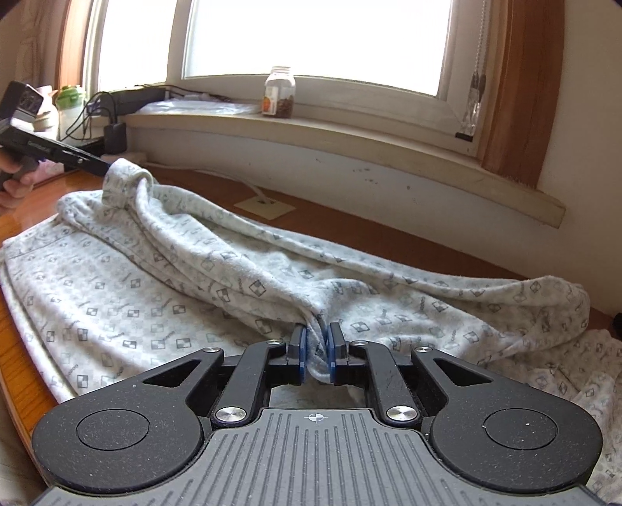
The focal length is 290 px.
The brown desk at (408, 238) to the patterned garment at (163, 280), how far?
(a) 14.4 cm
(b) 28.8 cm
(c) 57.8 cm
(b) 28.8 cm
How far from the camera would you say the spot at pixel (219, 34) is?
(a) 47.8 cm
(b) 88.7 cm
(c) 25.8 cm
(a) 47.8 cm
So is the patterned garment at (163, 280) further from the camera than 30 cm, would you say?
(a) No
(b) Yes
(a) No
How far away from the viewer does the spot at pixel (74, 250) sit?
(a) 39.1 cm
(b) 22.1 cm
(b) 22.1 cm
